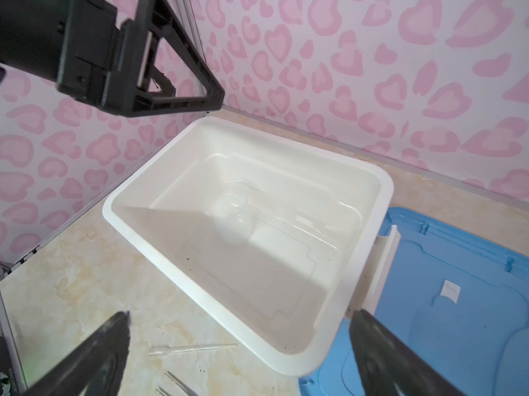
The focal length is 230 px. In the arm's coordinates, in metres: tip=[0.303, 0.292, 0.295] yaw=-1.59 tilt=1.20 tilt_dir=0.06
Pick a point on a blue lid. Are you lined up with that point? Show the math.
Blue lid: at (465, 306)
Going straight down, the gripper lands at: (265, 363)
Error right in the picture ≈ 0.263 m
Error up in the picture ≈ 0.070 m
Picture right, in the arm's axes = (cos(yaw), sin(yaw)) = (cos(-1.59), sin(-1.59)) = (-0.019, -1.000)
Picture up, in the arm's axes = (-sin(yaw), cos(yaw)) = (1.000, -0.019)
Move = error right × picture right + error up × picture up = 0.263 × (-0.019, -1.000) + 0.070 × (1.000, -0.019) = (0.065, -0.264) m
Target = tip + move = (0.303, 0.292) + (0.065, -0.264) = (0.368, 0.028) m
Distance to move = √(0.065² + (-0.264)²) = 0.272 m
Lined up (within 0.02 m)? 0.272 ≥ 0.02, so no
